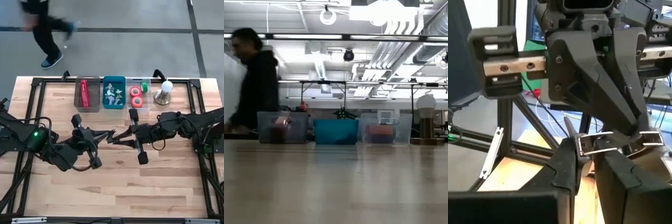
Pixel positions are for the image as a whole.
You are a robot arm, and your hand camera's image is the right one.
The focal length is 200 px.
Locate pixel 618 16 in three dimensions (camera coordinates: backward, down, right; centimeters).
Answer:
(-16.0, -7.8, 4.7)

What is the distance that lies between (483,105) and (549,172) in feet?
11.09

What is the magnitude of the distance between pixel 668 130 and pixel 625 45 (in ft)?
10.05

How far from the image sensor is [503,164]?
0.64m

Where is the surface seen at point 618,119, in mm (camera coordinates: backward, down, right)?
(-121, 4, 36)

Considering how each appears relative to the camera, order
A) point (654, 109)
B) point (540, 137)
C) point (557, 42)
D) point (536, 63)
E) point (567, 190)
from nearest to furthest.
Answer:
point (567, 190), point (557, 42), point (536, 63), point (540, 137), point (654, 109)

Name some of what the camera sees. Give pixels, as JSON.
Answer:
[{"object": "small silvery staple remover", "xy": [613, 141]}]

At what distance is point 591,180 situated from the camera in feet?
2.02

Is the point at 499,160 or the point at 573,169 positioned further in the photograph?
the point at 499,160

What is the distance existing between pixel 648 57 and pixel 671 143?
106.56 inches

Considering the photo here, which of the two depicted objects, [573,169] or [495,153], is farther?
[495,153]

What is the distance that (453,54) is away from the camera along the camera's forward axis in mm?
2765

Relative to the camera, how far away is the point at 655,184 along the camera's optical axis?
59 mm

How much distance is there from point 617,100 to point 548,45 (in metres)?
0.06

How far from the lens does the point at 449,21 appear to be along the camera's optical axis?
2539mm

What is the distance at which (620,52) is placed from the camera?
0.480 feet

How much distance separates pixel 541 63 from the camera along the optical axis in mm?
161

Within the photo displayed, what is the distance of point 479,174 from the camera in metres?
0.61
